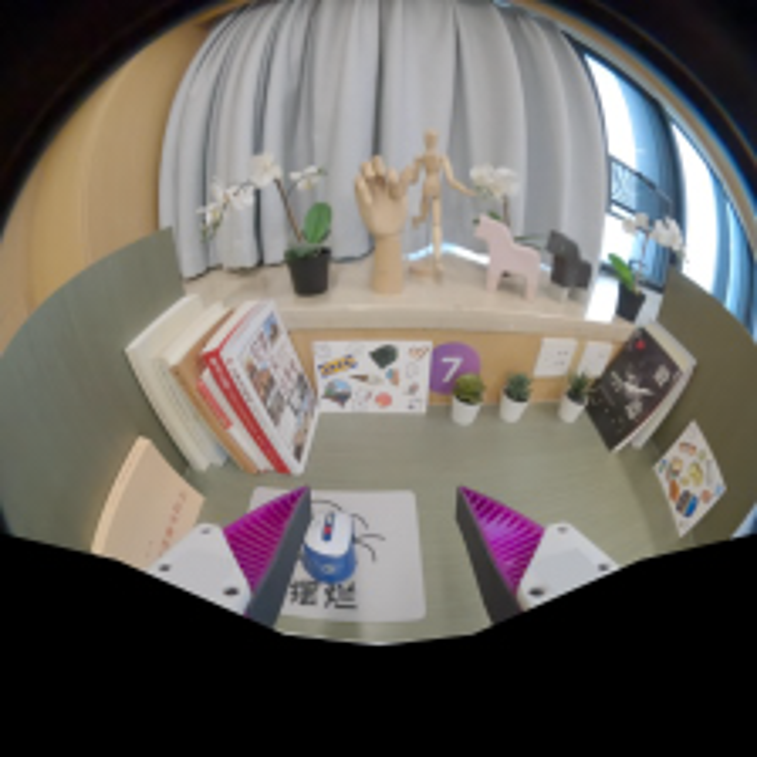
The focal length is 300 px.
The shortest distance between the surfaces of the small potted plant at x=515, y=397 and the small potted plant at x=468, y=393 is 4.1 cm.
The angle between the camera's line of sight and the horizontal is 37°.
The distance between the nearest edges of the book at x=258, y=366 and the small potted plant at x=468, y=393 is 25.2 cm.
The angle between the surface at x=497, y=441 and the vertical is 90°.
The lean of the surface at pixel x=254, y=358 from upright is 13°.
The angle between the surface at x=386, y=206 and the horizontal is 83°.
